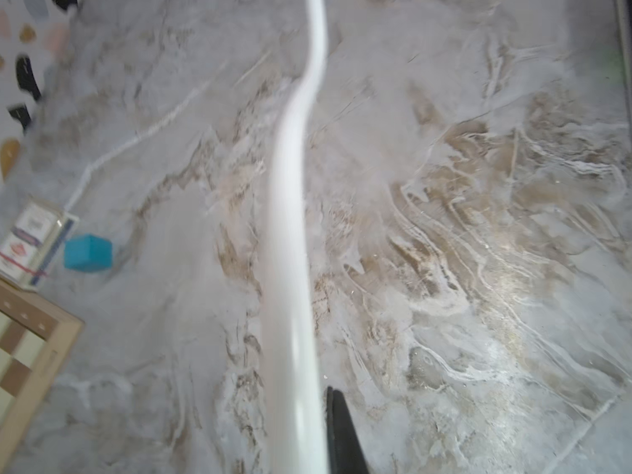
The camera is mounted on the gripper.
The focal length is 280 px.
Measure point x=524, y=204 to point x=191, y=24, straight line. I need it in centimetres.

Approximately 46.3 centimetres.

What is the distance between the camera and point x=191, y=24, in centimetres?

The camera is 39.9 centimetres from point x=191, y=24.

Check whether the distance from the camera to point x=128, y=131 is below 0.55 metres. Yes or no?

yes

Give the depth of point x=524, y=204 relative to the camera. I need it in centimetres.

I'd say 27.0 centimetres.

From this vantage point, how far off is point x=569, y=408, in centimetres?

That's 22.0 centimetres.

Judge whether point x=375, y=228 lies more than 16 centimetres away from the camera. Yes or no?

yes

